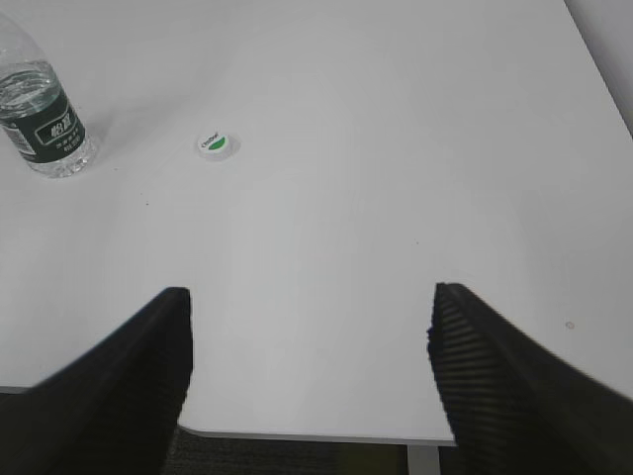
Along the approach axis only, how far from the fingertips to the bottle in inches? Looking down the gripper's axis, the fingertips are behind the bottle by 12.4 inches.
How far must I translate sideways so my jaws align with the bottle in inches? I need to move sideways to line up with the bottle, and the move is 8.8 inches to the left.
